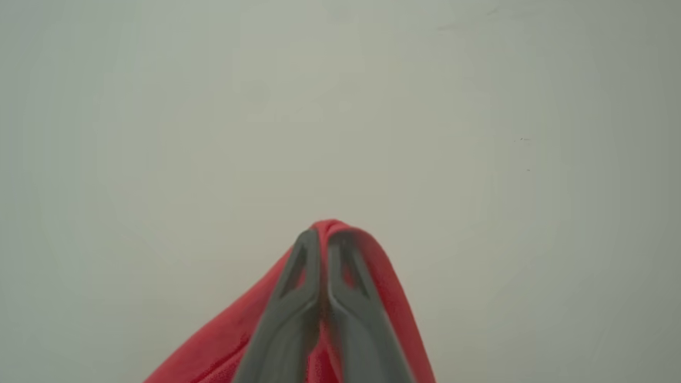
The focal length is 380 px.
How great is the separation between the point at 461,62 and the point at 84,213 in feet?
1.59

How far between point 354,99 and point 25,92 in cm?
43.5

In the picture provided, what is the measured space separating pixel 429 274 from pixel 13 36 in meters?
0.59

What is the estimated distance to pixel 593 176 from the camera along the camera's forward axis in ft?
0.96

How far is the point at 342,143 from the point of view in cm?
40.4

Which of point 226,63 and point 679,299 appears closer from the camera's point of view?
point 679,299

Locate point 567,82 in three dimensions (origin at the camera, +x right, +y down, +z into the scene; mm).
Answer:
(173, -83, 295)

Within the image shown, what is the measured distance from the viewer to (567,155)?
0.30 m

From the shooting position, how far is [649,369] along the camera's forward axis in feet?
0.91

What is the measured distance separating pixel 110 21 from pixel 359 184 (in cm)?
35.4

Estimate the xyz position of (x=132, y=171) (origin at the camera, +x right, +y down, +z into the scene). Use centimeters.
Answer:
(-25.7, -2.5, 47.1)

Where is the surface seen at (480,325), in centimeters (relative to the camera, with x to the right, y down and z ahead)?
(12.9, 12.3, 33.5)

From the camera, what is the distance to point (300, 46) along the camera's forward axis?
0.40 m

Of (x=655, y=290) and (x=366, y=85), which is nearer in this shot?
(x=655, y=290)

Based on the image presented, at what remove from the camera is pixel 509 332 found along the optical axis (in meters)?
0.32

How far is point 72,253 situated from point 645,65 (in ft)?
2.15

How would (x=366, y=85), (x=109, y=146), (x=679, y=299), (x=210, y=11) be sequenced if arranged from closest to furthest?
(x=679, y=299)
(x=366, y=85)
(x=210, y=11)
(x=109, y=146)

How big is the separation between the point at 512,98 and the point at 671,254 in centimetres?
16.8

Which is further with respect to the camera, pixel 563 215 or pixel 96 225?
pixel 96 225

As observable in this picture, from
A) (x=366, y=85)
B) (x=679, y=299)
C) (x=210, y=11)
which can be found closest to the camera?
(x=679, y=299)

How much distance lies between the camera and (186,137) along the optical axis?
1.478 feet

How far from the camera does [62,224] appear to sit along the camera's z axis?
1.637 feet

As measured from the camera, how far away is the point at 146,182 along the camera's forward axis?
471 millimetres
